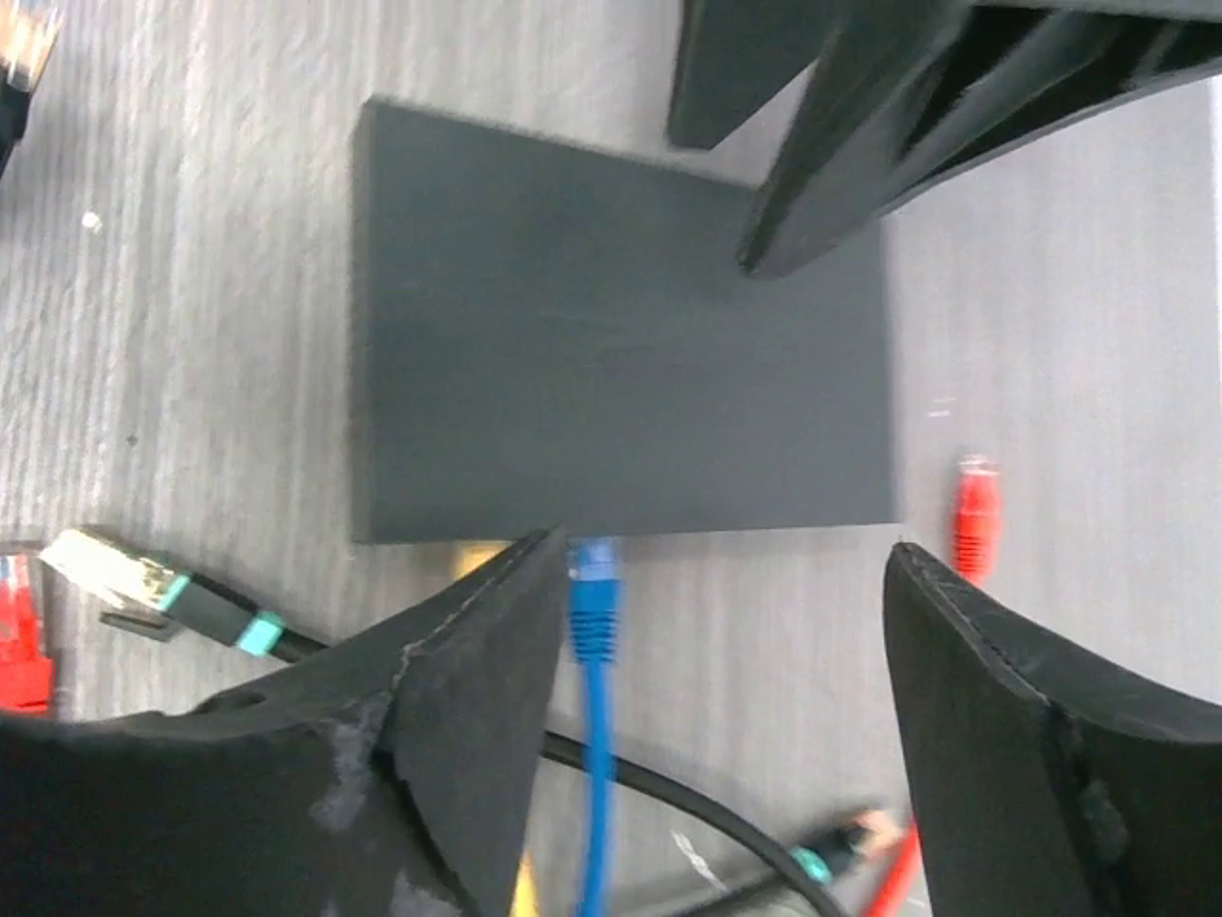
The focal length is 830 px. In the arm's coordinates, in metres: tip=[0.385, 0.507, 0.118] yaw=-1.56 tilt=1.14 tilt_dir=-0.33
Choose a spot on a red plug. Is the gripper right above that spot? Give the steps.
Red plug: at (8, 673)
Going straight down, the gripper lands at: (530, 564)
Gap right in the image ≈ -0.103 m
Gap up in the image ≈ -0.022 m
Image right, in the arm's axes = (cos(yaw), sin(yaw)) = (cos(-1.56), sin(-1.56)) = (0.011, -1.000)
Image up, in the arm's axes = (-sin(yaw), cos(yaw)) = (1.000, 0.011)
Move = gap right × image right + gap up × image up = -0.103 × (0.011, -1.000) + (-0.022) × (1.000, 0.011) = (-0.023, 0.103) m
Goal = tip + move = (0.385, 0.507) + (-0.023, 0.103) = (0.362, 0.610) m
Distance to move = √((-0.023)² + 0.103²) = 0.106 m
Lined up (within 0.02 m)? 0.106 ≥ 0.02, so no
